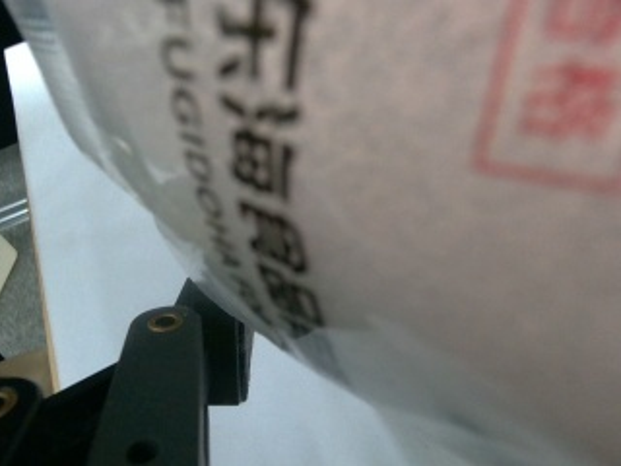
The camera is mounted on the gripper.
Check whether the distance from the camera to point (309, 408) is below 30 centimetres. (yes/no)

yes

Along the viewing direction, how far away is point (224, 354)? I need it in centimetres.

Point (224, 354) sits about 8.4 centimetres away.

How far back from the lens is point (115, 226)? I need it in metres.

Depth: 0.193 metres.

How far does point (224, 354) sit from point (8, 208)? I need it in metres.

My estimate is 1.245 metres.

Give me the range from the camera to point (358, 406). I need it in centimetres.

That's 14.1 centimetres.

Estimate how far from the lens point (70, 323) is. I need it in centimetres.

It's 16.6 centimetres away.

